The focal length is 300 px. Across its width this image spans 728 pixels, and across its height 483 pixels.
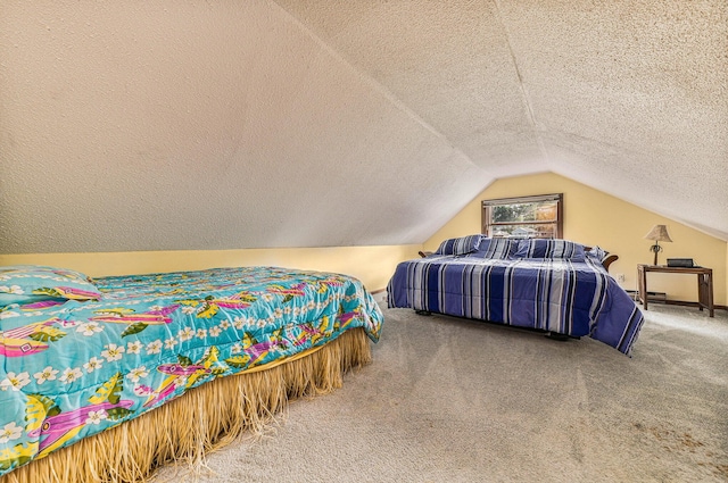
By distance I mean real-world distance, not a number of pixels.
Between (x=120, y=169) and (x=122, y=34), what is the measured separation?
31.2 inches

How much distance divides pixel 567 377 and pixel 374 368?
47.4 inches

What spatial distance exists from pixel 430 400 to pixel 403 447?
16.3 inches

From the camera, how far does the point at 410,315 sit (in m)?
3.44

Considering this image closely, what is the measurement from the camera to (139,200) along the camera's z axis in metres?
2.03

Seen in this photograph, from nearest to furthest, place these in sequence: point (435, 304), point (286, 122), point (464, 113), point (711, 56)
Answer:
point (711, 56) < point (286, 122) < point (464, 113) < point (435, 304)

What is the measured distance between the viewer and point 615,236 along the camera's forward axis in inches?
168

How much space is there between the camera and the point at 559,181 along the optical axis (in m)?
4.59

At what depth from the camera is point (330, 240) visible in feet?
12.9

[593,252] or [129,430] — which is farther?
[593,252]

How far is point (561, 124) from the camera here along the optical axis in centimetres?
235

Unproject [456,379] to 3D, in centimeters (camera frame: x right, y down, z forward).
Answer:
(58, 86, 190)

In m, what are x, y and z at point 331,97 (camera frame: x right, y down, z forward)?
(-0.22, -0.98, 2.06)

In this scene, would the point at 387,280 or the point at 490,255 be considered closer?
the point at 490,255

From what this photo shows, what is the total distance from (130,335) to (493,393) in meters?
1.76

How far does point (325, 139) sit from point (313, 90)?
0.45 meters

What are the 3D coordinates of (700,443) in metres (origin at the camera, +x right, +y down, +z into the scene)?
(1.41, 0.85, 1.28)

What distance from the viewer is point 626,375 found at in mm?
1925

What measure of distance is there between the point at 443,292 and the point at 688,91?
2.29 metres

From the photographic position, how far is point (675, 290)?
385 centimetres

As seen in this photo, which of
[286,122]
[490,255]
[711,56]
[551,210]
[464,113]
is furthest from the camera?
[551,210]

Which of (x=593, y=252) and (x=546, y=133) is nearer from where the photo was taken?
(x=546, y=133)

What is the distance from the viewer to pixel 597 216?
4352 mm
